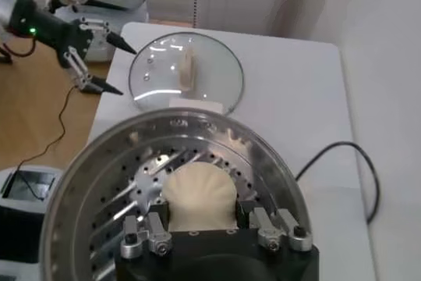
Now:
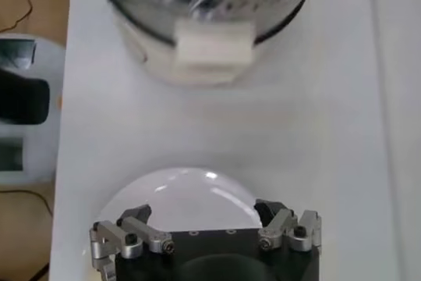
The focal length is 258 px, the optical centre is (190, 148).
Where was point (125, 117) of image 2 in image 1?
out of view
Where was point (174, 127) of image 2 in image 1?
out of view
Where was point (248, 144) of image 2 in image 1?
out of view
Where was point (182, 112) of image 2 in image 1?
out of view
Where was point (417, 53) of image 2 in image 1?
out of view
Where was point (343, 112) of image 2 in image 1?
out of view
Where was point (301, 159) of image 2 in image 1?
out of view
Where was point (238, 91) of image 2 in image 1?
out of view
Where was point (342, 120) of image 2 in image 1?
out of view
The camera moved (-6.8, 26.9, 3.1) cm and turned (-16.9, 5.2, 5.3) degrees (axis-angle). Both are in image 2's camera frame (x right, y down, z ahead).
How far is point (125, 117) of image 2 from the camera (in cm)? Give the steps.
Same point in image 1: out of view, so can't triangulate
Depth by eye ≈ 44.9 cm
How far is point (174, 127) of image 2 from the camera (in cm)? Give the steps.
Same point in image 1: out of view, so can't triangulate
Depth by eye ≈ 45.5 cm
